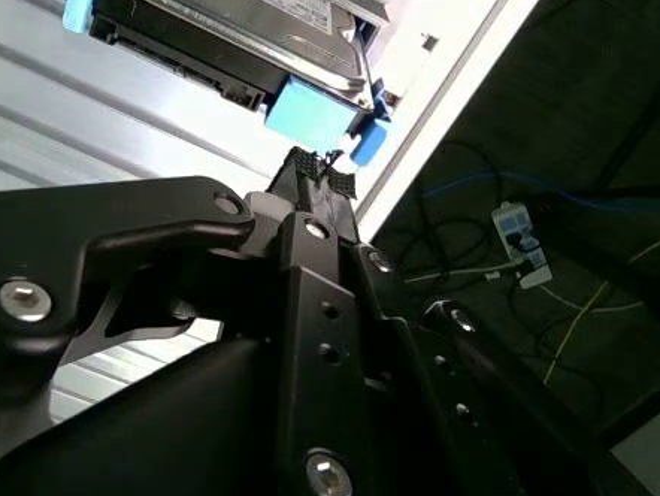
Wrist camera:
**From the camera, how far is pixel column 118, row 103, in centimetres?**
about 36.1 centimetres

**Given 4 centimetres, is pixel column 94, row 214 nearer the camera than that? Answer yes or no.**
no

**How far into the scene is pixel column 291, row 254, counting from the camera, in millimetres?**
about 108 millimetres

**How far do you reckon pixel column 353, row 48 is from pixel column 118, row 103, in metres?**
about 0.188 metres

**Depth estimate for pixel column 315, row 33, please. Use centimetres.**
about 22.9 centimetres

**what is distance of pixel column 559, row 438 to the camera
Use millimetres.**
about 101 millimetres

